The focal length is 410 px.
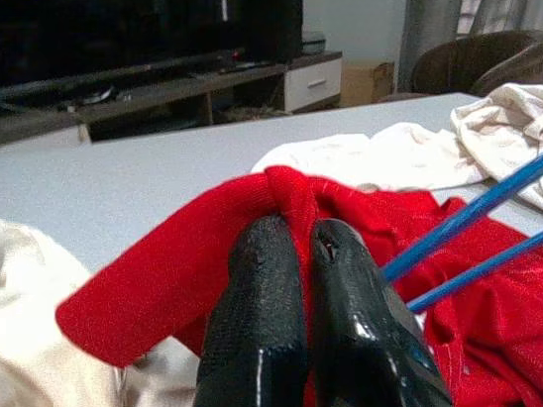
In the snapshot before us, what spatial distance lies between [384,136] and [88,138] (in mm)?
1021

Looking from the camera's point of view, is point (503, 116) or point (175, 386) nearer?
point (175, 386)

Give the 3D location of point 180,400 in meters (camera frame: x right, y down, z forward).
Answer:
(-0.043, 0.093, 0.189)

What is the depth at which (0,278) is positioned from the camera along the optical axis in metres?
0.249

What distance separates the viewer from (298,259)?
0.283 feet

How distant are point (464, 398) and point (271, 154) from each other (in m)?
0.365

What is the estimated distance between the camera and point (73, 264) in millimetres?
252

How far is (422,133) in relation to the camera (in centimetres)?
49.4

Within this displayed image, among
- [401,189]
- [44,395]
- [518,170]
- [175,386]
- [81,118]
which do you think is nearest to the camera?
[518,170]

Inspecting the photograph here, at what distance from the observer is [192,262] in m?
0.107

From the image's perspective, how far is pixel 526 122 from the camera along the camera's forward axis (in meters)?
0.452

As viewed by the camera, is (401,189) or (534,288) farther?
(401,189)

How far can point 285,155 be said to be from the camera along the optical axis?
0.480m

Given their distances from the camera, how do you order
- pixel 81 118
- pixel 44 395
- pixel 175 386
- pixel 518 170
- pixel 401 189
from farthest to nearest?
pixel 81 118, pixel 401 189, pixel 175 386, pixel 44 395, pixel 518 170

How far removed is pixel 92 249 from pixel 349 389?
1.086ft

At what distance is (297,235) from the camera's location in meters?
0.090

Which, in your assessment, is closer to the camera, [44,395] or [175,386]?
[44,395]

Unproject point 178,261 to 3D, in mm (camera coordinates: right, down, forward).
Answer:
(-25, 16, 108)

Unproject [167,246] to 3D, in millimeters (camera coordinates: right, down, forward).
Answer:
(-28, 11, 108)

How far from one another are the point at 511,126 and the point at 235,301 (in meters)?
0.498

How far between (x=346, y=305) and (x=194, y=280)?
56mm

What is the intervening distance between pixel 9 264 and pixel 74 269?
0.170 feet

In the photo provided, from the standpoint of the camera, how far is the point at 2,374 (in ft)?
0.484
